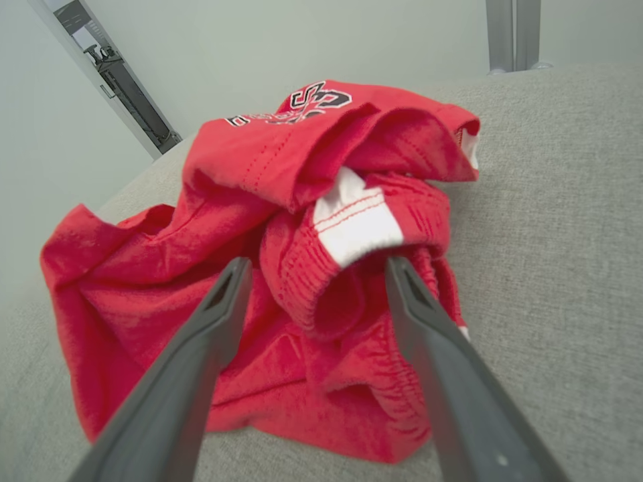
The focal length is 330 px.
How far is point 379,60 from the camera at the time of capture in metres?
0.65

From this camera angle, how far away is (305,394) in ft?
0.46

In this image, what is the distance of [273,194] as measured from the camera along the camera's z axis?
0.11 m

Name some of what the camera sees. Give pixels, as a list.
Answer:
- garment (253, 267)

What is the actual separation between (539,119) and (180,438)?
27.1cm

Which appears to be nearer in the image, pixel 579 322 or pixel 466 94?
pixel 579 322

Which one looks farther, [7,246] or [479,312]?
[7,246]

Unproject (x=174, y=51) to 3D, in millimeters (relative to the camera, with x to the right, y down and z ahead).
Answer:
(-394, -508, 859)

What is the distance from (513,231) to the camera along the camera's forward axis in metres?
0.17

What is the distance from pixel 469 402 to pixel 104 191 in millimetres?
960

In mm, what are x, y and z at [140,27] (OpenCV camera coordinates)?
(-484, -574, 845)

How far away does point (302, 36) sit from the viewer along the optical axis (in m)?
0.68

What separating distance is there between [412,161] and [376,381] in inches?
3.08

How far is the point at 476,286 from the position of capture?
0.16m

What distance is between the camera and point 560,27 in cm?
48.8

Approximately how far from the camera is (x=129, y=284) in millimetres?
155

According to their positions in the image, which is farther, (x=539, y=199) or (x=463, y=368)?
(x=539, y=199)

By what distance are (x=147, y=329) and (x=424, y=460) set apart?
0.424 ft
